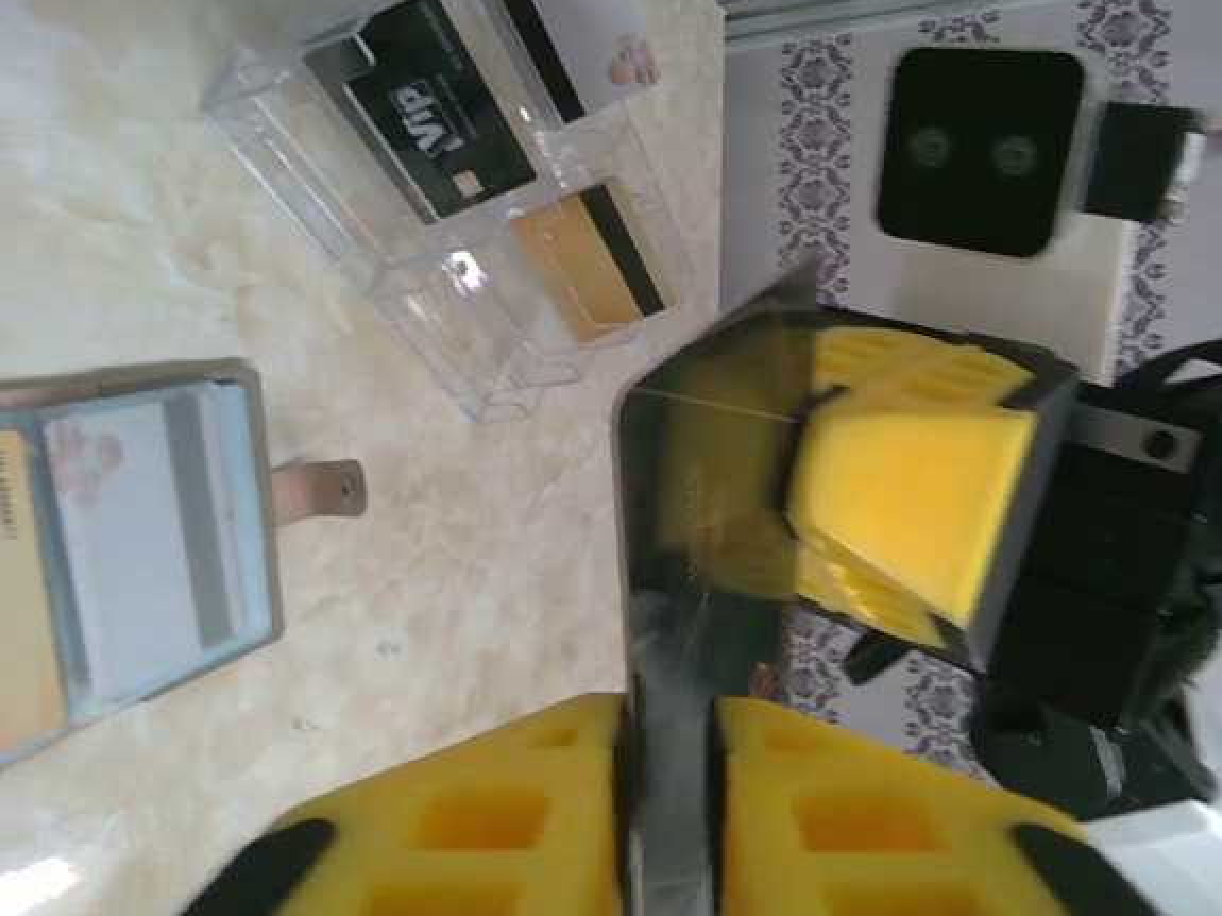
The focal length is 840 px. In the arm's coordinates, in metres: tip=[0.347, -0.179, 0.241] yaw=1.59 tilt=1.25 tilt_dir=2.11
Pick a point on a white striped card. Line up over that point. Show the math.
White striped card: pixel (149, 530)
Spot straight below the gripper: (673, 735)
Error right in the image ≈ 0.097 m, after correcting for the viewing angle (in raw pixels, the point is left of the landing spot)
Error up in the image ≈ 0.007 m
Image right, in the arm's axes = (cos(yaw), sin(yaw)) = (cos(1.59), sin(1.59)) = (-0.019, 1.000)
Image up, in the arm's axes = (-sin(yaw), cos(yaw)) = (-1.000, -0.019)
Move = error right * image right + error up * image up = 0.097 * (-0.019, 1.000) + 0.007 * (-1.000, -0.019) = (-0.009, 0.097) m
New position = tip + move = (0.347, -0.179) + (-0.009, 0.097) = (0.338, -0.082) m
Distance to move = sqrt((-0.009)^2 + 0.097^2) = 0.097 m
Already lined up (within 0.02 m)? 0.097 >= 0.02, so no
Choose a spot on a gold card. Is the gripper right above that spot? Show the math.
Gold card: pixel (596, 264)
Spot straight below the gripper: (673, 735)
Error right in the image ≈ 0.273 m, after correcting for the viewing angle (in raw pixels, the point is left of the landing spot)
Error up in the image ≈ 0.124 m
Image right, in the arm's axes = (cos(yaw), sin(yaw)) = (cos(1.59), sin(1.59)) = (-0.019, 1.000)
Image up, in the arm's axes = (-sin(yaw), cos(yaw)) = (-1.000, -0.019)
Move = error right * image right + error up * image up = 0.273 * (-0.019, 1.000) + 0.124 * (-1.000, -0.019) = (-0.129, 0.271) m
New position = tip + move = (0.347, -0.179) + (-0.129, 0.271) = (0.218, 0.092) m
Distance to move = sqrt((-0.129)^2 + 0.271^2) = 0.300 m
Lined up (within 0.02 m)? 0.300 >= 0.02, so no
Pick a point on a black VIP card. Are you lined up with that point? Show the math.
Black VIP card: pixel (426, 105)
Spot straight below the gripper: (673, 735)
Error right in the image ≈ 0.166 m, after correcting for the viewing angle (in raw pixels, the point is left of the landing spot)
Error up in the image ≈ 0.163 m
Image right, in the arm's axes = (cos(yaw), sin(yaw)) = (cos(1.59), sin(1.59)) = (-0.019, 1.000)
Image up, in the arm's axes = (-sin(yaw), cos(yaw)) = (-1.000, -0.019)
Move = error right * image right + error up * image up = 0.166 * (-0.019, 1.000) + 0.163 * (-1.000, -0.019) = (-0.166, 0.163) m
New position = tip + move = (0.347, -0.179) + (-0.166, 0.163) = (0.181, -0.016) m
Distance to move = sqrt((-0.166)^2 + 0.163^2) = 0.233 m
Lined up (within 0.02 m)? 0.233 >= 0.02, so no
